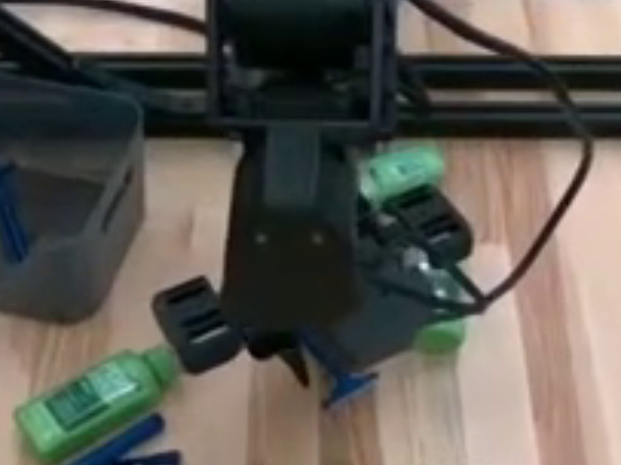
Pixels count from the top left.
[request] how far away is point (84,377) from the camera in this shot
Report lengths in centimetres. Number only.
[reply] 59.5
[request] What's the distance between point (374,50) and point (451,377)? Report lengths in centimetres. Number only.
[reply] 25.8
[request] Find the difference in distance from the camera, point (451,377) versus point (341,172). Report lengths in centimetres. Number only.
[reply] 17.5
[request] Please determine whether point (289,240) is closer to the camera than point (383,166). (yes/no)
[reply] Yes.
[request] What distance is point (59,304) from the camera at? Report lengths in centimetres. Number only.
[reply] 63.6
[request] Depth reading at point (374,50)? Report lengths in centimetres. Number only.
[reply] 43.9
